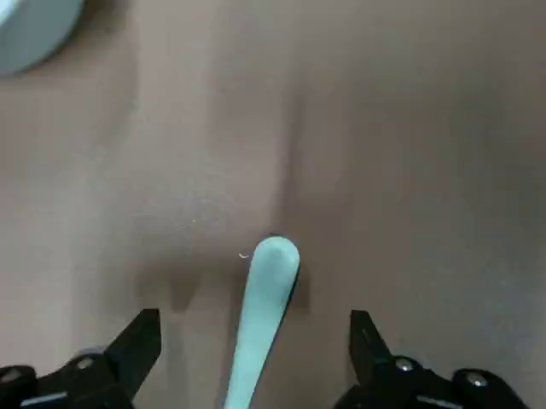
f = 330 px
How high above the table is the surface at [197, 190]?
About 0.0 cm.
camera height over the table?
About 15.3 cm.
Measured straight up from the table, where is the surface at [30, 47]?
About 2.0 cm.
